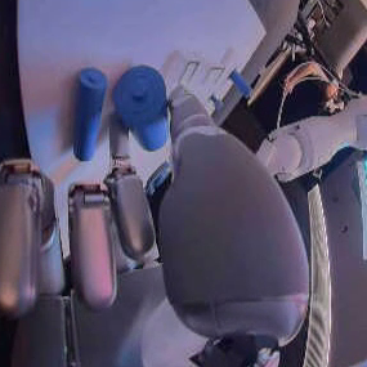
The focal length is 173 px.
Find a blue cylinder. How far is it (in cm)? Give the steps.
Pixel: (90, 112)
Edges: (82, 161), (93, 68)
Span in pixels = sqrt((93 - 82)^2 + (161 - 68)^2) = 94 px
Actual span: about 4.8 cm
Depth = focal length * actual span / span in pixels = 173 * 4.8 / 94 = 8.8 cm
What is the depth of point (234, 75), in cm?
25.0
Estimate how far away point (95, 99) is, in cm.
7.8
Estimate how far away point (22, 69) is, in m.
0.055
